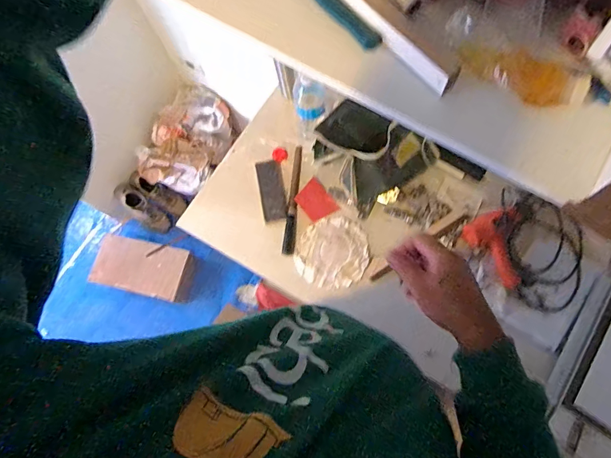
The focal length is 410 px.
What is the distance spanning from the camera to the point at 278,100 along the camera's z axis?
115.5cm

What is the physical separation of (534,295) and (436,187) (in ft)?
1.200

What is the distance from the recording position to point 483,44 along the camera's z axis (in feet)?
1.419

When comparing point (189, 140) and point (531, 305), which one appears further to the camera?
point (189, 140)

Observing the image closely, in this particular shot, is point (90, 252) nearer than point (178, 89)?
No

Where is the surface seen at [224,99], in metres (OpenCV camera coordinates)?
(-0.351, -0.572, 1.816)

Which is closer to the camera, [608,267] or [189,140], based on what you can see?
[608,267]

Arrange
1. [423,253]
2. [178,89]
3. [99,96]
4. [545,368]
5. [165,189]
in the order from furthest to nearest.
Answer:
[165,189] → [178,89] → [99,96] → [545,368] → [423,253]

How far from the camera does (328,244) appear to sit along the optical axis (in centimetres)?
105.7

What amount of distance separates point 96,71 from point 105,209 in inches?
24.97

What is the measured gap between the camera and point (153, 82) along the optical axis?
1694 mm

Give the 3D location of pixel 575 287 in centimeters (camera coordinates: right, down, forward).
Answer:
(67.8, 14.7, 96.9)

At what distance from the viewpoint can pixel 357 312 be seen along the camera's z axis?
1.011 metres

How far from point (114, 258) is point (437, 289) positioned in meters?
1.788

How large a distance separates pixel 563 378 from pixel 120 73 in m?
1.744

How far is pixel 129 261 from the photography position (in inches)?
74.91

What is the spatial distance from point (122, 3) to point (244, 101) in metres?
0.571

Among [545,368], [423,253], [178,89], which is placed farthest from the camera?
[178,89]

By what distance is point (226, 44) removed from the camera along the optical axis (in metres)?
1.674

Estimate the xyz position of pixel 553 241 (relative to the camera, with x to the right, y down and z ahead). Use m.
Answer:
(0.635, 0.033, 0.991)

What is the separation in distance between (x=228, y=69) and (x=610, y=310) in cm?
159.4

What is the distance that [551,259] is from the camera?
98.5 cm

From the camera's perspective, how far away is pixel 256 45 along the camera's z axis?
167.2 centimetres
